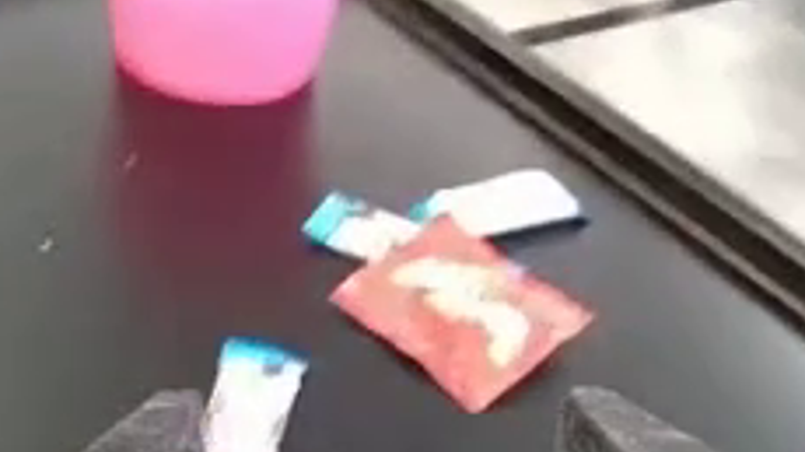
In the real world, how wide is the red packet seen at (x=442, y=296)? I need it in millimetres. Leave out the unit.
=> 81
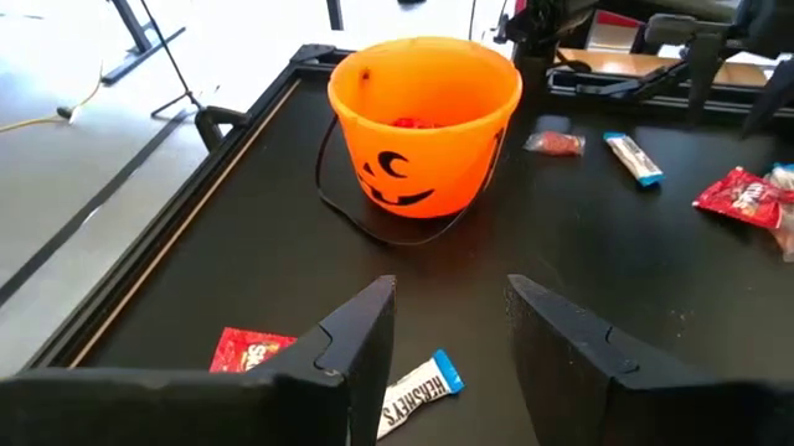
In the real world, how wide is the orange pumpkin-faced bucket? I need it in millimetres. Leave out the unit.
=> 161
